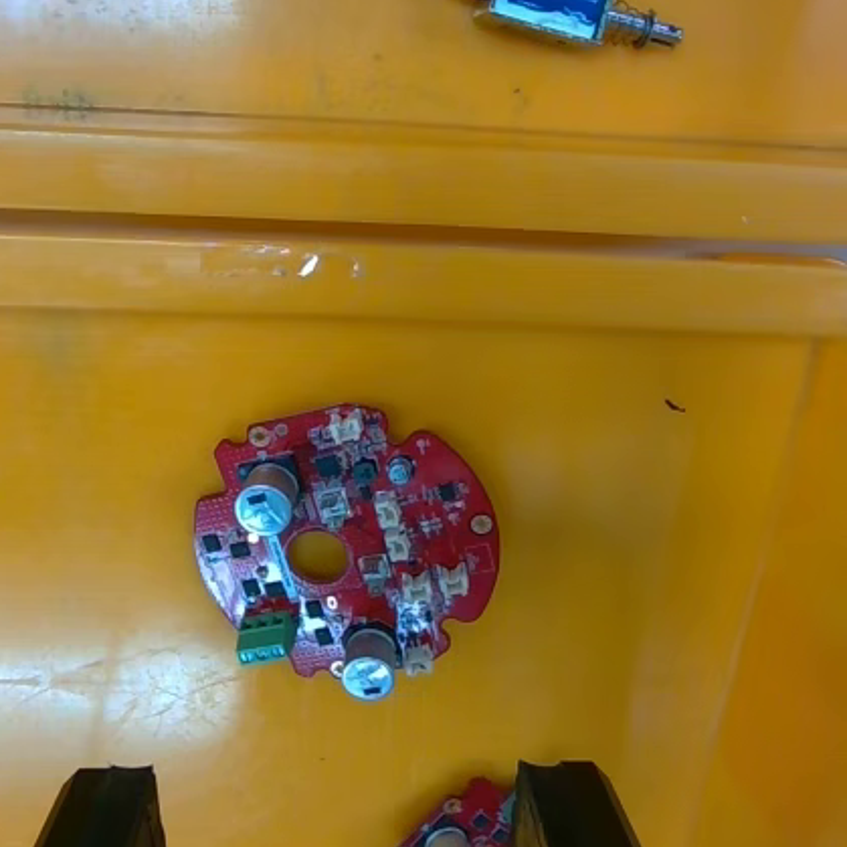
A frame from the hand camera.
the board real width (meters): 0.091
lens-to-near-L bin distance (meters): 0.232
